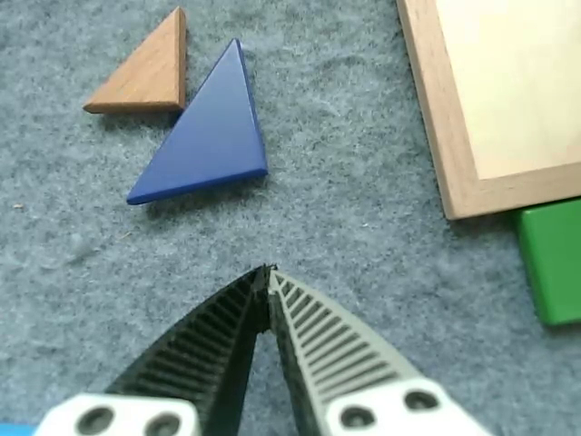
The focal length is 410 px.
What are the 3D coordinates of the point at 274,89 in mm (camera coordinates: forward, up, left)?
(142, 45, 6)

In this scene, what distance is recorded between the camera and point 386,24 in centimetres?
14.0

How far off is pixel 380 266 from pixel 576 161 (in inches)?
2.58

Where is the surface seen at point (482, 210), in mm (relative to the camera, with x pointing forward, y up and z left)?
(123, 2, -57)

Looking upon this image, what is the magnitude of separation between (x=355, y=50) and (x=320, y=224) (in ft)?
0.20

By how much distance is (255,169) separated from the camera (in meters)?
0.13

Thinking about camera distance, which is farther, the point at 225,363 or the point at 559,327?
the point at 559,327

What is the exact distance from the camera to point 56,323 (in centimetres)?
14.4

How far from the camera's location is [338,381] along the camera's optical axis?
82 mm

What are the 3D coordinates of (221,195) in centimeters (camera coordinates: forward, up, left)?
(14.1, 0.8, 2.4)

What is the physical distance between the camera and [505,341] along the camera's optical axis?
5.01 inches

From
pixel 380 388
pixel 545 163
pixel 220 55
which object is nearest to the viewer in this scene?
pixel 380 388

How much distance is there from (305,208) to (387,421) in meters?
0.08

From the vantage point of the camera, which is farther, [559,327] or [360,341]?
[559,327]

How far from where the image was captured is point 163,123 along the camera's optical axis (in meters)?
0.15

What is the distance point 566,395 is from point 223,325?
0.11m

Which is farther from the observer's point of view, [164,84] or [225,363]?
[164,84]

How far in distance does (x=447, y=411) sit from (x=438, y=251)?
0.07 m

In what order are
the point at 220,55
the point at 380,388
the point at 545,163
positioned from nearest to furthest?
the point at 380,388 → the point at 545,163 → the point at 220,55

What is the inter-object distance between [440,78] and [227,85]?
6.8 centimetres

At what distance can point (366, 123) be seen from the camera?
13.8 centimetres

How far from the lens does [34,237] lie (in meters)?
0.15

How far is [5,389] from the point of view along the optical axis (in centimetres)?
14.5
